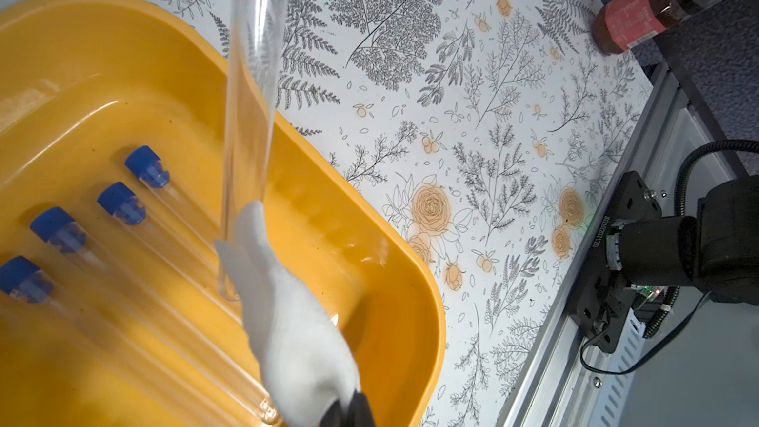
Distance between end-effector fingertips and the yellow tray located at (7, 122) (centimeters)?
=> 18.3 cm.
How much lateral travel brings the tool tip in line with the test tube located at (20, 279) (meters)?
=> 0.148 m to the left.
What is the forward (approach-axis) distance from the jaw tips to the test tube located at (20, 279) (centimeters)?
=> 6.2 cm.
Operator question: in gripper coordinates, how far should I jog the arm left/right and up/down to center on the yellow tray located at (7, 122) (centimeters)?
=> 14.9 cm to the left, 5.9 cm up.
